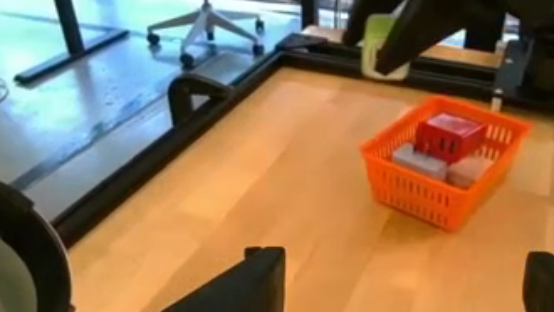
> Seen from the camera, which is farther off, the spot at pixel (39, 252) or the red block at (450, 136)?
The red block at (450, 136).
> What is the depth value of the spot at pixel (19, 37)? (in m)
3.367 meters.
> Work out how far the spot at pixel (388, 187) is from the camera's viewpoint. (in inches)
19.5 inches.
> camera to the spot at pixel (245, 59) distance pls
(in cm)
299.8 centimeters.
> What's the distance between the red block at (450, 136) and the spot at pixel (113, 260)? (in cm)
30.9 centimeters.
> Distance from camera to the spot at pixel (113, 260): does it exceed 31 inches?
No.
